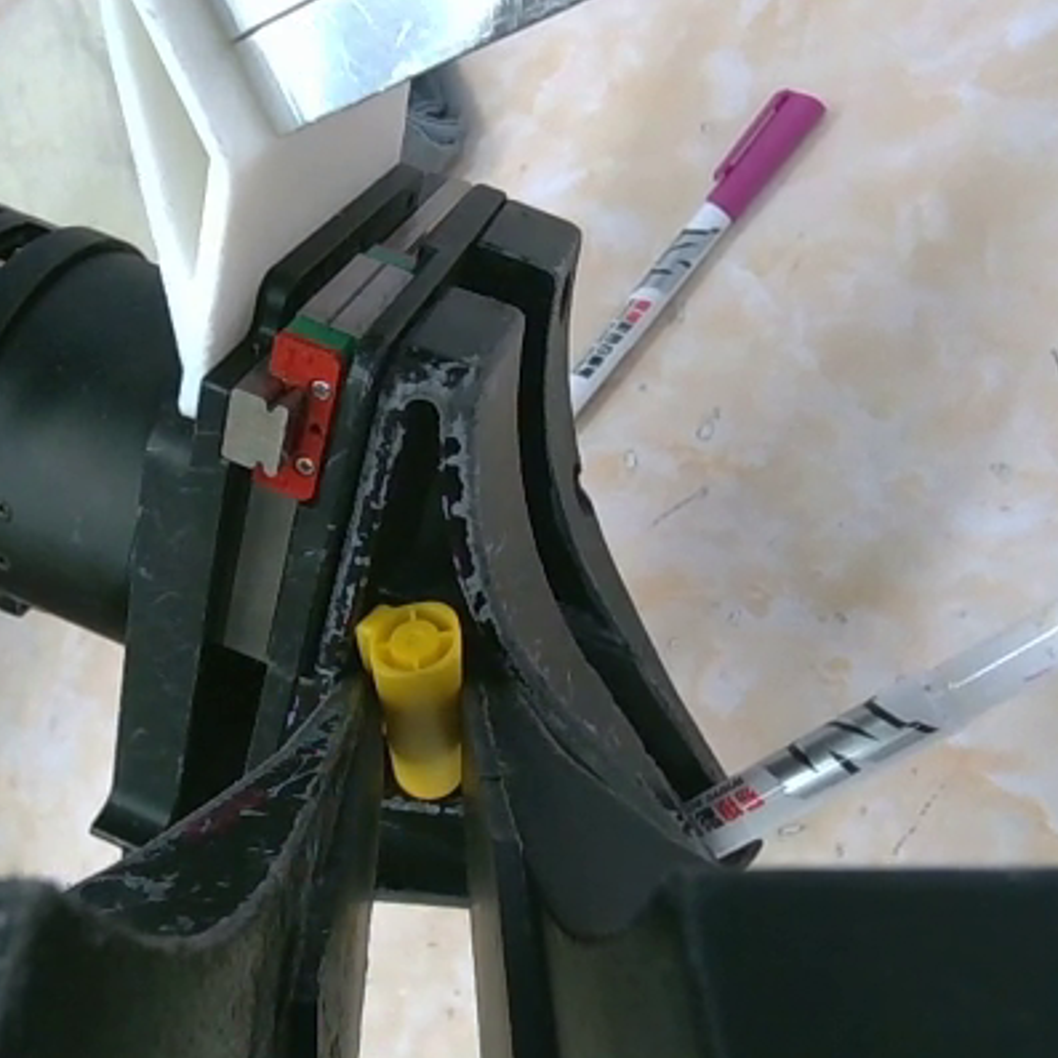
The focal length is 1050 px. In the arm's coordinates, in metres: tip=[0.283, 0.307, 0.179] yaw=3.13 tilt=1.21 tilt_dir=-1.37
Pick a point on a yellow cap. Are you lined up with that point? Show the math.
Yellow cap: at (409, 646)
Where the gripper would land, going straight down: (421, 690)
Gap right in the image ≈ 0.010 m
Gap up in the image ≈ 0.002 m
Image right, in the arm's axes = (cos(yaw), sin(yaw)) = (cos(3.13), sin(3.13)) = (-1.000, 0.012)
Image up, in the arm's axes = (-sin(yaw), cos(yaw)) = (-0.012, -1.000)
Move = gap right · image right + gap up · image up = 0.010 · (-1.000, 0.012) + 0.002 · (-0.012, -1.000) = (-0.010, -0.002) m
Goal = tip + move = (0.283, 0.307) + (-0.010, -0.002) = (0.273, 0.305) m
Distance to move = √((-0.010)² + (-0.002)²) = 0.010 m
Lined up (within 0.02 m)? 0.010 < 0.02, so yes
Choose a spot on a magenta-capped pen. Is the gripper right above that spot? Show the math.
Magenta-capped pen: at (787, 115)
Where the gripper would land, going straight down: (421, 690)
Gap right in the image ≈ 0.038 m
Gap up in the image ≈ 0.184 m
Image right, in the arm's axes = (cos(yaw), sin(yaw)) = (cos(3.13), sin(3.13)) = (-1.000, 0.012)
Image up, in the arm's axes = (-sin(yaw), cos(yaw)) = (-0.012, -1.000)
Move = gap right · image right + gap up · image up = 0.038 · (-1.000, 0.012) + 0.184 · (-0.012, -1.000) = (-0.040, -0.184) m
Goal = tip + move = (0.283, 0.307) + (-0.040, -0.184) = (0.243, 0.123) m
Distance to move = √((-0.040)² + (-0.184)²) = 0.188 m
Lined up (within 0.02 m)? 0.188 ≥ 0.02, so no
